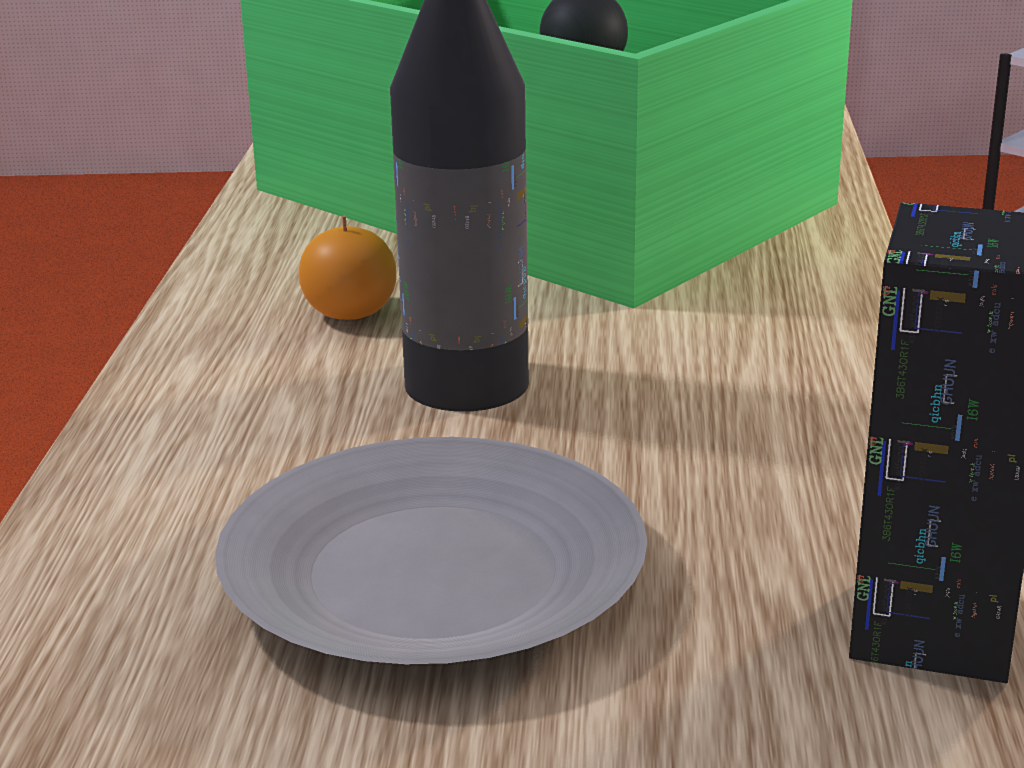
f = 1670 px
How far off is pixel (165,515) from whoever took this picture?
a) 34.8 inches
b) 16.0 inches
Answer: a) 34.8 inches
Looking at this photo, what's the depth of the plate at (431,550)?
a) 33.1 inches
b) 59.4 inches
Answer: a) 33.1 inches
Distance of the box at (945,448) from the lens?
a) 91.6 inches
b) 50.2 inches
c) 27.6 inches
Answer: c) 27.6 inches
Estimate the camera's range to pixel (831,531).
a) 33.8 inches
b) 21.1 inches
Answer: a) 33.8 inches
So how far away from us is pixel (1021,311) in this picture?
a) 26.2 inches
b) 16.8 inches
Answer: a) 26.2 inches
depth from camera for pixel (305,237)
a) 76.7 inches
b) 49.1 inches
Answer: b) 49.1 inches
Less than 50 inches from the camera: is that where pixel (876,537) is?
a) Yes
b) No
Answer: a) Yes
